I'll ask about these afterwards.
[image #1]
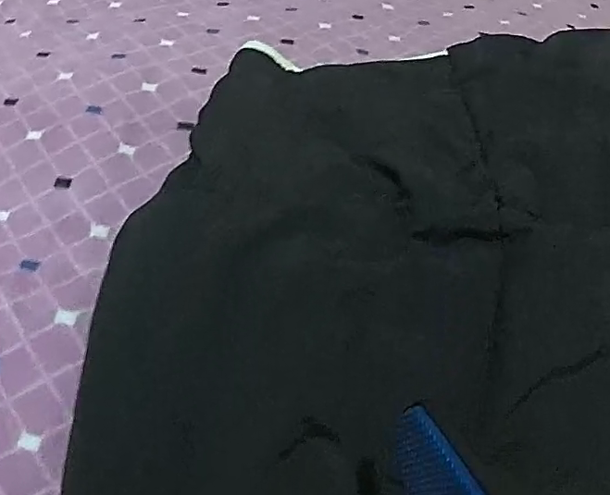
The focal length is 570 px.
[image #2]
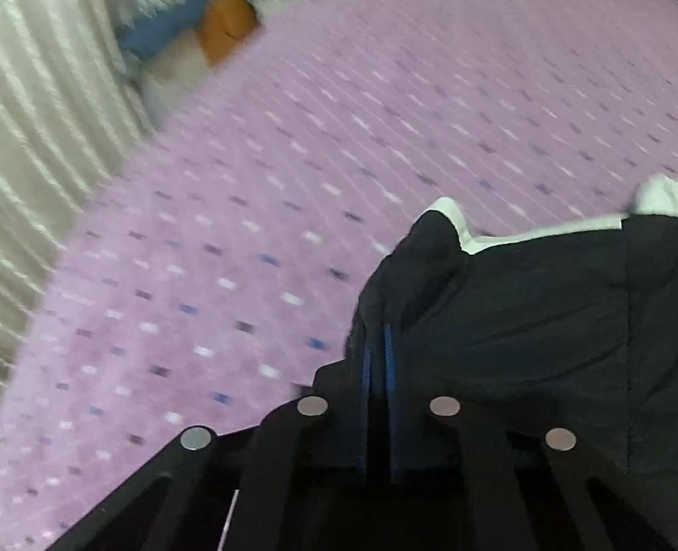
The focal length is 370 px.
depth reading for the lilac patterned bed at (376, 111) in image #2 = 358 mm
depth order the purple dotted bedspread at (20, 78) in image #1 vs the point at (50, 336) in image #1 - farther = the purple dotted bedspread at (20, 78) in image #1
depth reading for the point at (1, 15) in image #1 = 360 mm
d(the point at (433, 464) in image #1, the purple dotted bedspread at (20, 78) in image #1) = 317 mm
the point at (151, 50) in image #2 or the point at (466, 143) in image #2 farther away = the point at (151, 50) in image #2
